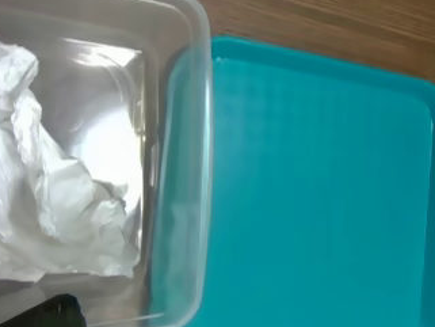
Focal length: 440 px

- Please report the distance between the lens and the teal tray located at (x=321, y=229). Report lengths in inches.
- 15.7 inches
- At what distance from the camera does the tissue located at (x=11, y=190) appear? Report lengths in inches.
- 10.8 inches
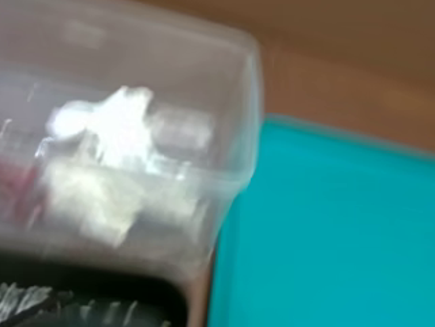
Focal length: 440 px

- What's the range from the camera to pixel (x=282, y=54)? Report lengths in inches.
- 24.4 inches
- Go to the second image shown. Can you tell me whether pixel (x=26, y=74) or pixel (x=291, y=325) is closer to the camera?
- pixel (x=291, y=325)
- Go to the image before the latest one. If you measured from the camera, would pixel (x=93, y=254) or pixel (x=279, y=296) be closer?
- pixel (x=93, y=254)
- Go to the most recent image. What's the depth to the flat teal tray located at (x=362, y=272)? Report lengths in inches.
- 15.0 inches
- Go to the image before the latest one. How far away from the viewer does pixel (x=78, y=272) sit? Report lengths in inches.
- 11.2 inches
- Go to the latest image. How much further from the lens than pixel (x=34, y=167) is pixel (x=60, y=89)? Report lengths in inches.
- 4.7 inches
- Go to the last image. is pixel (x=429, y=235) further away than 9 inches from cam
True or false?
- true
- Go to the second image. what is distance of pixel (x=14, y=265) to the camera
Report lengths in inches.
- 12.6 inches
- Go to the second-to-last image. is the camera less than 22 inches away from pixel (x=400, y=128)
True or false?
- true
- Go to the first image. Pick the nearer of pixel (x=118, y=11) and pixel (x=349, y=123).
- pixel (x=118, y=11)
